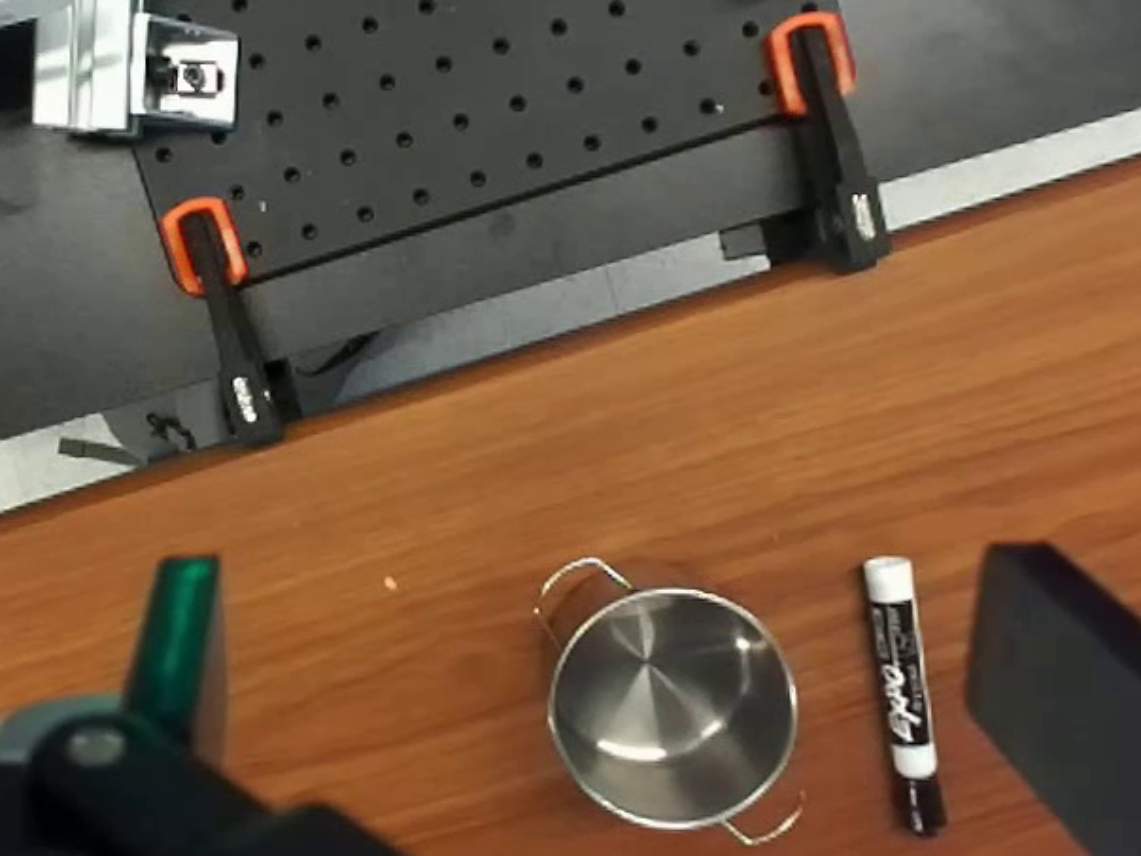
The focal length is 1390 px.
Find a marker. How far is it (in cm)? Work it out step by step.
Pixel: (905, 694)
Edges: (885, 558), (920, 835)
Size in the image = √((920 - 885)² + (835 - 558)²) = 279 px
Real size ≈ 12.6 cm
Distance = focal length × real size / size in the image = 1390 × 12.6 / 279 = 62.8 cm
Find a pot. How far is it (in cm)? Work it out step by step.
Pixel: (673, 711)
Edges: (548, 705), (795, 696)
Size in the image = √((795 - 548)² + (705 - 696)²) = 247 px
Real size ≈ 10.4 cm
Distance = focal length × real size / size in the image = 1390 × 10.4 / 247 = 58.5 cm
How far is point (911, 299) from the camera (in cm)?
60.0
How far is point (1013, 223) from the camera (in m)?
0.60
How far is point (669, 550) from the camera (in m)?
0.61
